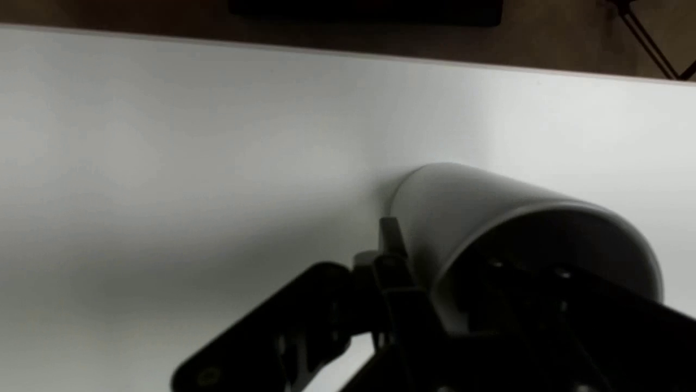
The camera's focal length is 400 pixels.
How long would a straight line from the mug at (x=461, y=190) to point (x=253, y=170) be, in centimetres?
12.7 cm

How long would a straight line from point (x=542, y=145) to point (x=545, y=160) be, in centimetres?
1.0 cm

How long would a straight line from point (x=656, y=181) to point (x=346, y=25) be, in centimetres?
85.5 cm

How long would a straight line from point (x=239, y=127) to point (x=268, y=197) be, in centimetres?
4.6 cm

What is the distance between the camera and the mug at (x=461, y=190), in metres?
0.180 m

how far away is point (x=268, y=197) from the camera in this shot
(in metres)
0.247 m

